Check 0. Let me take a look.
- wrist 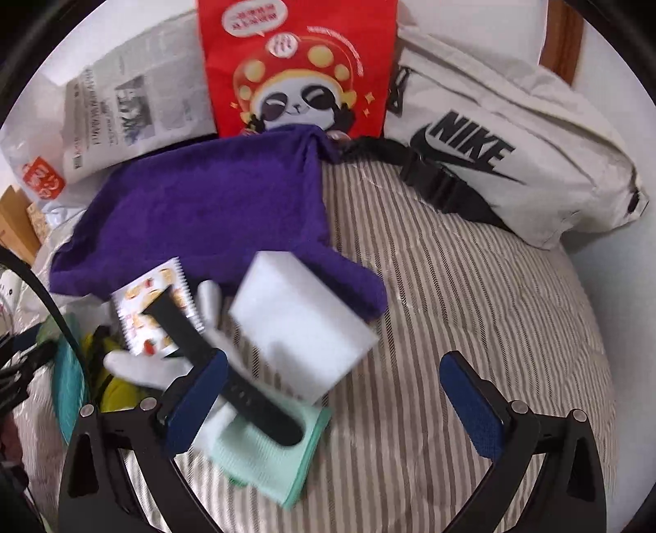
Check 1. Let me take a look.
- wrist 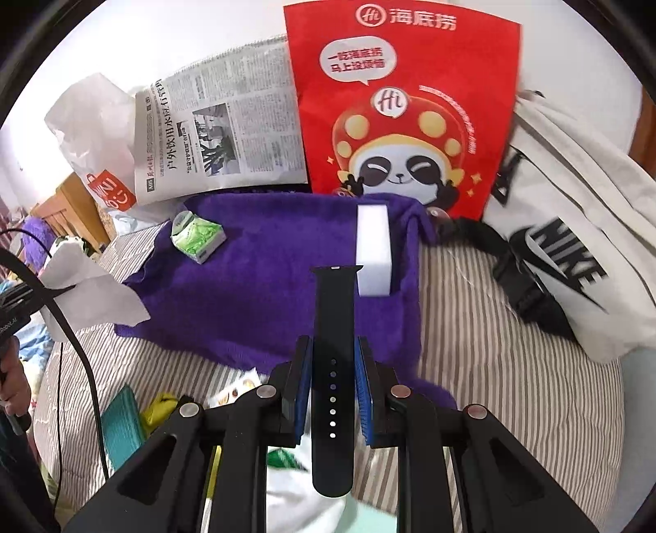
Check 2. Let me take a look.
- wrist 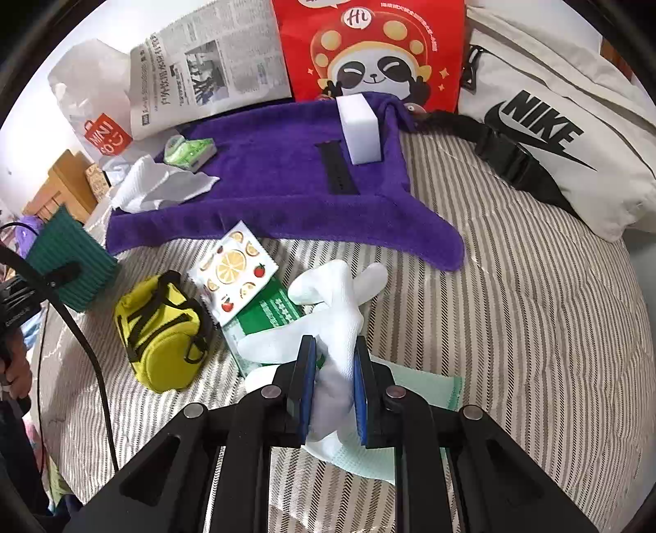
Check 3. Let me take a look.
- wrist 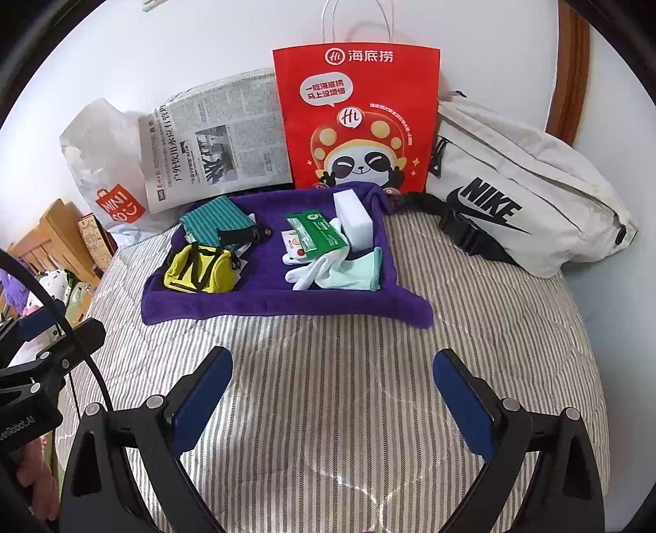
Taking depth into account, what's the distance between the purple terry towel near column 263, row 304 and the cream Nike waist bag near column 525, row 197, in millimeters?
372

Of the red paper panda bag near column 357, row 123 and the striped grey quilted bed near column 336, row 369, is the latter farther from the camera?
no

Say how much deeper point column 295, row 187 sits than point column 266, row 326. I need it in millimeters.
129

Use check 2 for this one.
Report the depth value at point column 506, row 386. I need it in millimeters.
121

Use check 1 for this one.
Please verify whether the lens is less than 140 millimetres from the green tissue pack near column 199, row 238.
no

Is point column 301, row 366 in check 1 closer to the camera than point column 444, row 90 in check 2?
yes

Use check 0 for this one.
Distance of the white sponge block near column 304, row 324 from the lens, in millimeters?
125

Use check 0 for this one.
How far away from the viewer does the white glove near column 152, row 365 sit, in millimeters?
125

